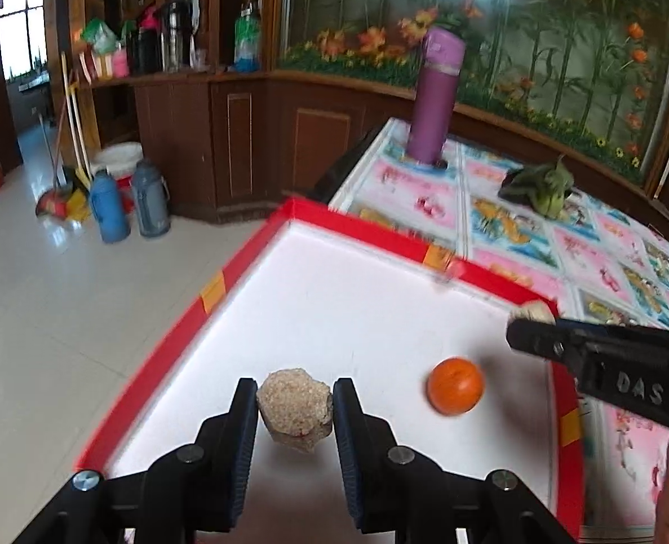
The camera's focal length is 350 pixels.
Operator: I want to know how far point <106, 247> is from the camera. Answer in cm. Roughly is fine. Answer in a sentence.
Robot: In this image, the depth of point <106, 247> is roughly 134 centimeters.
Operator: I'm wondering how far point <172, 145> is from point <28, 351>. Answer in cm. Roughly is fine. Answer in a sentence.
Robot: A straight line from point <28, 351> to point <172, 145> would be 103 centimeters long.
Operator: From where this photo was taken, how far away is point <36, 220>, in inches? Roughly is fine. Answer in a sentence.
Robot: The depth of point <36, 220> is 57 inches.
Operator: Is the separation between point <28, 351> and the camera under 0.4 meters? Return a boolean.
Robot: False
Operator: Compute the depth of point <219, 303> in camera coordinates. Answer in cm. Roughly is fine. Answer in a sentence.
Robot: In this image, the depth of point <219, 303> is roughly 21 centimeters.
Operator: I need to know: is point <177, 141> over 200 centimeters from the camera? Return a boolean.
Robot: False
